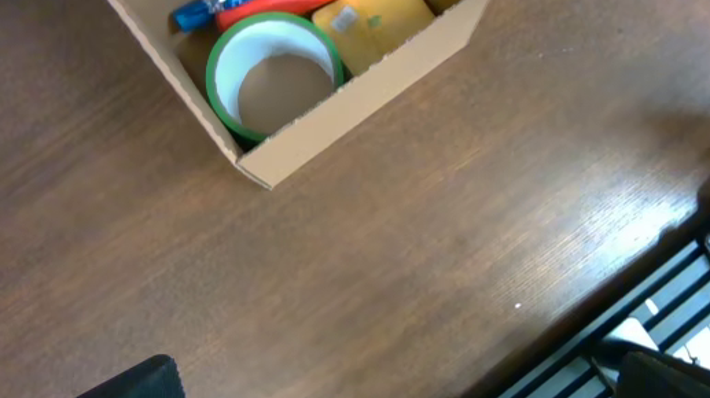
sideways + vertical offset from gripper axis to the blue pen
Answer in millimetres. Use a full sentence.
Relative to where the gripper currently aims, the blue pen lies 145 mm left and 65 mm up.
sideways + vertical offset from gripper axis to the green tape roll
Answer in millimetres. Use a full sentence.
The end effector points straight at the green tape roll after shifting 92 mm left and 52 mm up.
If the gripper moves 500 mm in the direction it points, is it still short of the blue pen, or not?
no
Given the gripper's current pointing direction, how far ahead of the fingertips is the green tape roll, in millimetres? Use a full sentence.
The forward distance from the fingertips along the gripper's pointing direction to the green tape roll is 267 mm.
